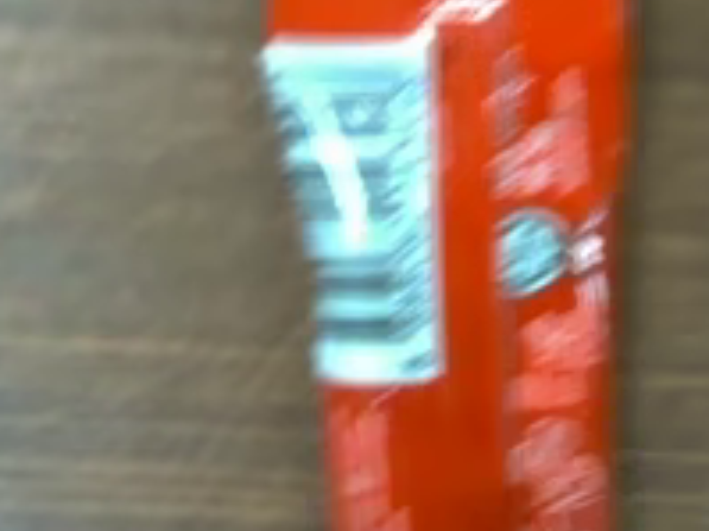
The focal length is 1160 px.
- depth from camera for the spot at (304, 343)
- 12.5 cm
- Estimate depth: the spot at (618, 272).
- 12.2 cm
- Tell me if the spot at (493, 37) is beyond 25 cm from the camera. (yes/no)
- No
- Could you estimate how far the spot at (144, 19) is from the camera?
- 12.0 cm
